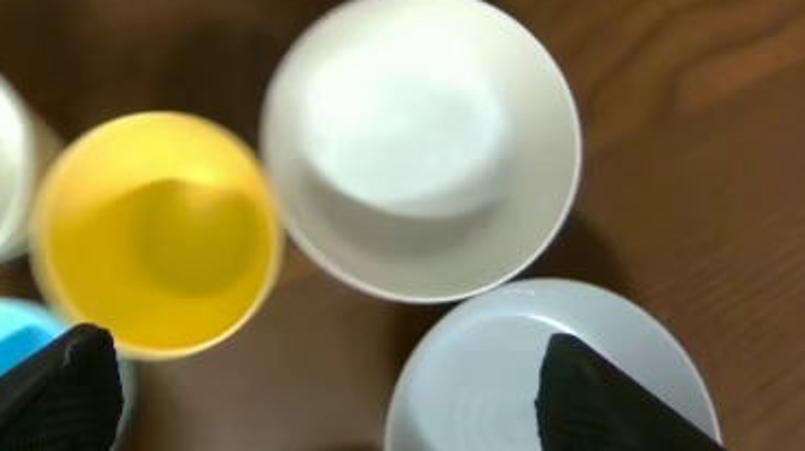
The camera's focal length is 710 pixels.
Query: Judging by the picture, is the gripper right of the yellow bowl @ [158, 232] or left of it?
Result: right
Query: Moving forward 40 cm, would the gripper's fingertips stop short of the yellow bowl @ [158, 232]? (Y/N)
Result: N
